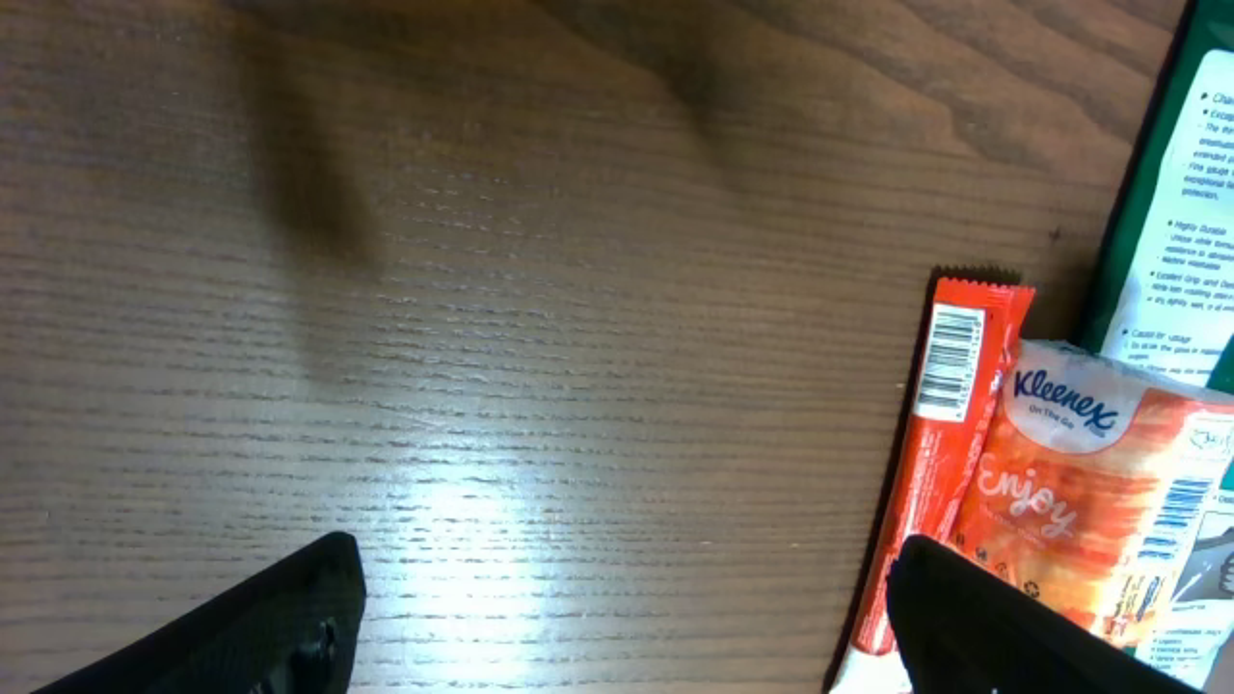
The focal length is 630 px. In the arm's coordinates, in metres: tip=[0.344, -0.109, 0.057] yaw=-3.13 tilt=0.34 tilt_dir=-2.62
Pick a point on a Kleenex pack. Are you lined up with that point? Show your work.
Kleenex pack: pixel (1080, 480)
Going straight down, the gripper lands at: (539, 408)
Error right in the picture ≈ 0.135 m
Error up in the picture ≈ -0.020 m
Picture right, in the arm's axes = (cos(yaw), sin(yaw)) = (cos(-3.13), sin(-3.13)) = (-1.000, -0.012)
Picture up, in the arm's axes = (-sin(yaw), cos(yaw)) = (0.012, -1.000)
Move = error right × picture right + error up × picture up = 0.135 × (-1.000, -0.012) + (-0.020) × (0.012, -1.000) = (-0.135, 0.018) m
New position = tip + move = (0.344, -0.109) + (-0.135, 0.018) = (0.209, -0.091) m
Length of the move = √((-0.135)² + 0.018²) = 0.136 m
Lined up (within 0.02 m)? 0.136 ≥ 0.02, so no
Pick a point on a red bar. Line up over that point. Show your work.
Red bar: pixel (947, 480)
Going straight down, the gripper lands at: (539, 408)
Error right in the picture ≈ 0.118 m
Error up in the picture ≈ -0.030 m
Picture right, in the arm's axes = (cos(yaw), sin(yaw)) = (cos(-3.13), sin(-3.13)) = (-1.000, -0.012)
Picture up, in the arm's axes = (-sin(yaw), cos(yaw)) = (0.012, -1.000)
Move = error right × picture right + error up × picture up = 0.118 × (-1.000, -0.012) + (-0.030) × (0.012, -1.000) = (-0.118, 0.029) m
New position = tip + move = (0.344, -0.109) + (-0.118, 0.029) = (0.226, -0.080) m
Length of the move = √((-0.118)² + 0.029²) = 0.122 m
Already lined up (within 0.02 m)? 0.122 ≥ 0.02, so no
